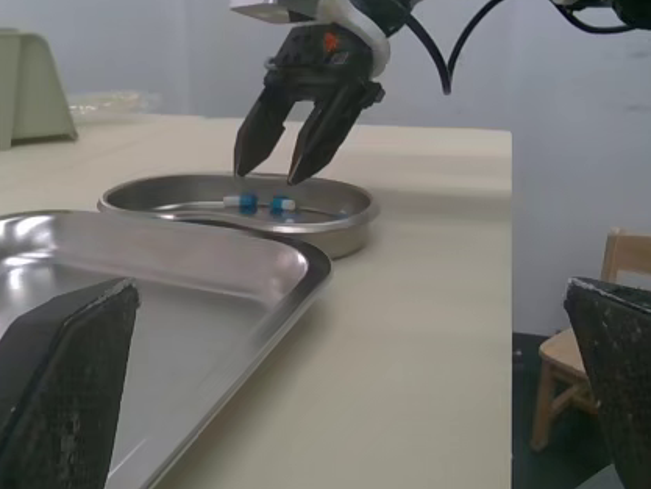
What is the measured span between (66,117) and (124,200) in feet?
1.009

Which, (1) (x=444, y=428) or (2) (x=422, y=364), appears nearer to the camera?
(1) (x=444, y=428)

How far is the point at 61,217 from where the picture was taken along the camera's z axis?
1.134ft

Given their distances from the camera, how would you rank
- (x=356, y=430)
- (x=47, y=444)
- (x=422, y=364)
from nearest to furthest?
(x=47, y=444) → (x=356, y=430) → (x=422, y=364)

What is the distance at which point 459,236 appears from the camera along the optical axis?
389 mm

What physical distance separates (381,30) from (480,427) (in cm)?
27.9

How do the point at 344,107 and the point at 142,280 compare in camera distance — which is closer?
the point at 142,280

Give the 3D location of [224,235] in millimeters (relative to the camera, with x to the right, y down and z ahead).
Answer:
(-52, -5, 316)

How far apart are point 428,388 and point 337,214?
19.1 centimetres

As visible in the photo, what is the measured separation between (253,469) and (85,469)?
0.396ft

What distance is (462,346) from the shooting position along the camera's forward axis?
10.38 inches

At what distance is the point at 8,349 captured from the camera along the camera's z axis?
0.070 metres

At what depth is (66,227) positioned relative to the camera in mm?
344

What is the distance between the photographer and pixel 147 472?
161mm

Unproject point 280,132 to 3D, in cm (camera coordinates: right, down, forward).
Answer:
(-3.0, -7.8, 42.3)

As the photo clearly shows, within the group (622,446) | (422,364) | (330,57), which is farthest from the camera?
(330,57)

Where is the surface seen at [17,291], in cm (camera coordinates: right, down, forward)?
(-15.7, 2.4, 30.6)

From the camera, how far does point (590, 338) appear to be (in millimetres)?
94

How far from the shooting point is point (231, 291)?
0.303 meters

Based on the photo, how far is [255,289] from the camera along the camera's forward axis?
30.1cm

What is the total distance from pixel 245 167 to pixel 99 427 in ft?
1.158

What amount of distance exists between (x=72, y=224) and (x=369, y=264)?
0.560 ft
